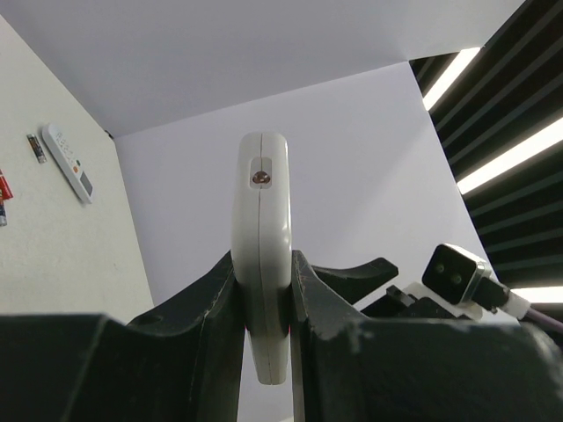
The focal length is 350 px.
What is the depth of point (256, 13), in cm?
71.0
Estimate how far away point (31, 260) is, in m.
0.414
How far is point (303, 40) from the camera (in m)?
0.837
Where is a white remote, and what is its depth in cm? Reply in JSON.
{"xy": [54, 138], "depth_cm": 53.2}
